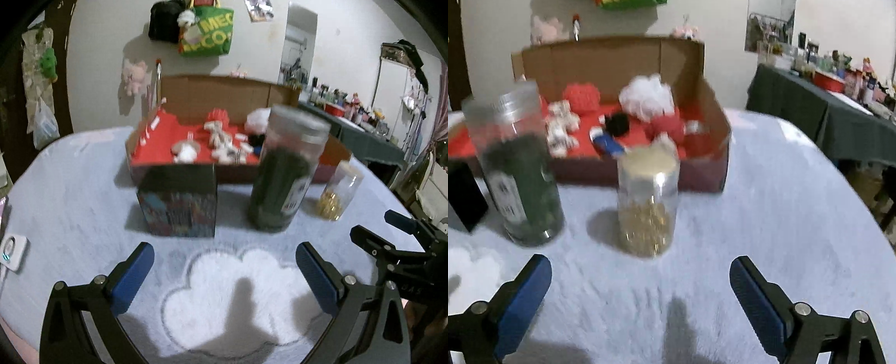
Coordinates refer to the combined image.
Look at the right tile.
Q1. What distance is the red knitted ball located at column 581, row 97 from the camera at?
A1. 36.0 cm

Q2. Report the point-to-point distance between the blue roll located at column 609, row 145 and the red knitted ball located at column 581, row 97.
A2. 14.9 cm

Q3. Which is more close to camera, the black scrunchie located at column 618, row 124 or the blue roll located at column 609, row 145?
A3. the blue roll

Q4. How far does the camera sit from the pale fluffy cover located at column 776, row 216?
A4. 23.0 cm

